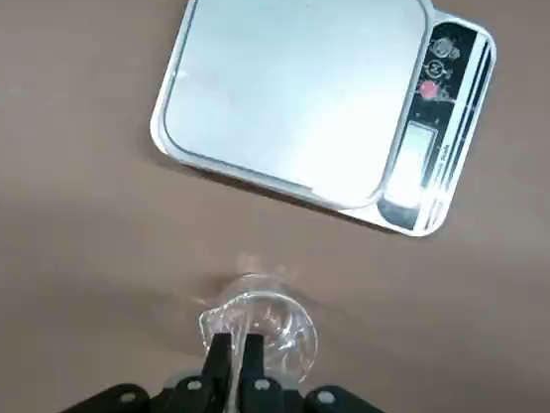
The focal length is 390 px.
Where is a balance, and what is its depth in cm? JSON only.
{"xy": [334, 97], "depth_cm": 23.5}
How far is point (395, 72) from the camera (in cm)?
23.7
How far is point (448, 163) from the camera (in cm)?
25.6
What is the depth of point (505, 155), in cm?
28.0
